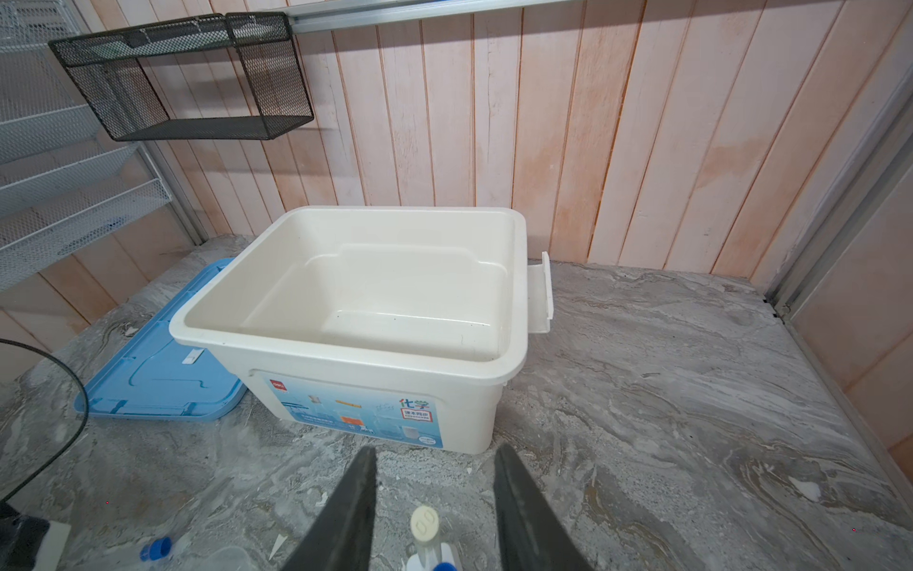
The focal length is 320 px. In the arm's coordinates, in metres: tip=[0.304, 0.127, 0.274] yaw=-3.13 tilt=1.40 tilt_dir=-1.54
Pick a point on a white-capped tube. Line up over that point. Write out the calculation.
White-capped tube: pixel (424, 524)
Spot straight below the gripper: below the picture
Gap right in the picture ≈ -0.014 m
Gap up in the picture ≈ 0.017 m
Picture right, in the arm's axes = (cos(yaw), sin(yaw)) = (cos(-3.13), sin(-3.13)) = (-1.000, -0.012)
Picture up, in the arm's axes = (-sin(yaw), cos(yaw)) = (0.012, -1.000)
Move = gap right * picture right + gap up * picture up = -0.014 * (-1.000, -0.012) + 0.017 * (0.012, -1.000) = (0.014, -0.017) m
New position = tip + move = (0.304, 0.127) + (0.014, -0.017) = (0.318, 0.110) m
Length of the move = sqrt(0.014^2 + (-0.017)^2) = 0.022 m
Lined up before moving (within 0.02 m)? 0.022 >= 0.02, so no
